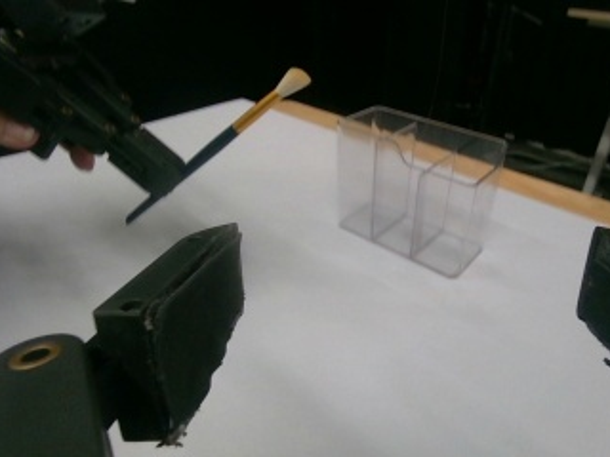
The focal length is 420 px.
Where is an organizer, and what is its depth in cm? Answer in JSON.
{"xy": [422, 189], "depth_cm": 31.5}
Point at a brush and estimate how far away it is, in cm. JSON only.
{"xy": [223, 138], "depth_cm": 25.5}
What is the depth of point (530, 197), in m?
0.50
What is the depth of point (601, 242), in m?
0.08
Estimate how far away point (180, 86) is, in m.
1.28
